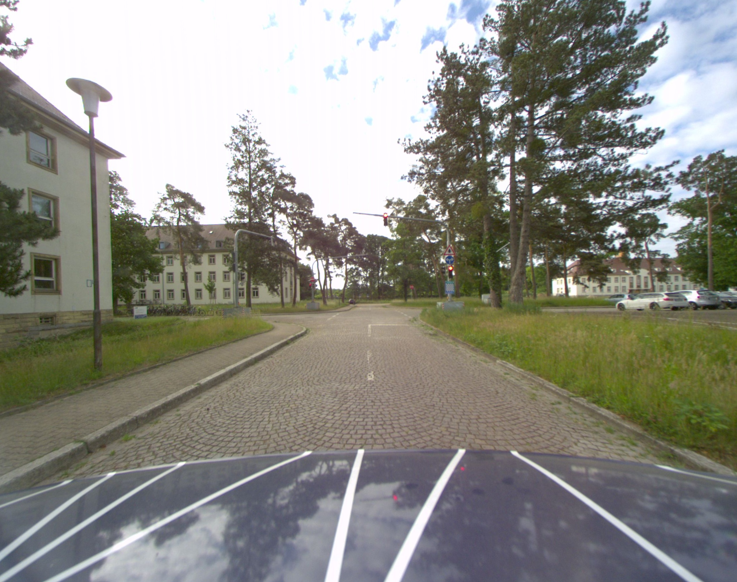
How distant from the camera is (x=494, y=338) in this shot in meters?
8.57

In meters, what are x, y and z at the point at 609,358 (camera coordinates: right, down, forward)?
(3.69, 1.03, 4.62)

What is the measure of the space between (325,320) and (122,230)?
1065 inches

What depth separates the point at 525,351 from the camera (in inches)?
269

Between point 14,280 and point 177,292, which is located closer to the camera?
point 14,280

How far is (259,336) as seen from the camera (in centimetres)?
1240

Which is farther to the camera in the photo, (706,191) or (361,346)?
(706,191)

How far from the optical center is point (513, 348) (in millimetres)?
7550

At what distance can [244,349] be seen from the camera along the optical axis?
30.5ft

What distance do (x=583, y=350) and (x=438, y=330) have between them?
8.13 m

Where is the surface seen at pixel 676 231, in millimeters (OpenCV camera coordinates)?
(70545, -13439, 70279)

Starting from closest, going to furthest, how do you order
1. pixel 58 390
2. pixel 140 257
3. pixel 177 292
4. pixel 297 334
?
pixel 58 390, pixel 297 334, pixel 140 257, pixel 177 292

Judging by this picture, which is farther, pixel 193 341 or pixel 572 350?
pixel 193 341

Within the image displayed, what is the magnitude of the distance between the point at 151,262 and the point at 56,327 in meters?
17.9

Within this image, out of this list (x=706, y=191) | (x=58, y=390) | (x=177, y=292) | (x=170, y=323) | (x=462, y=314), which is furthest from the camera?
(x=177, y=292)

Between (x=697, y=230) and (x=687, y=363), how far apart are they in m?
91.8

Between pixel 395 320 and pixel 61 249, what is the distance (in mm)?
20546

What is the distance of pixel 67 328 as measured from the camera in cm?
1727

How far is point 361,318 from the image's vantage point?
74.8ft

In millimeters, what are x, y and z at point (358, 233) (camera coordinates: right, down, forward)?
(-1908, -11914, 62098)

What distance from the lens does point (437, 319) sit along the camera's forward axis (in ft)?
52.8

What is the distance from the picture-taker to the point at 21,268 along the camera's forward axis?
1027 cm

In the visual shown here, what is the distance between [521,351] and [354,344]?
530 cm
